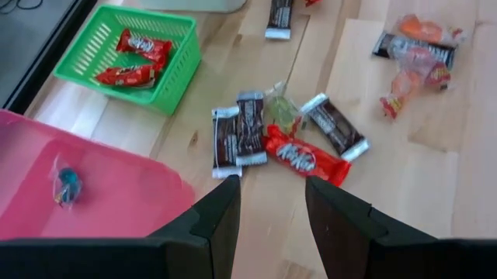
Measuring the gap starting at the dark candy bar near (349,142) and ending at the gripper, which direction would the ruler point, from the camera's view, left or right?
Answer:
left
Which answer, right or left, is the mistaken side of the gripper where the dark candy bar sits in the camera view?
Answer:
left
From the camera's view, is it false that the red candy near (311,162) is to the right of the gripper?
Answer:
no
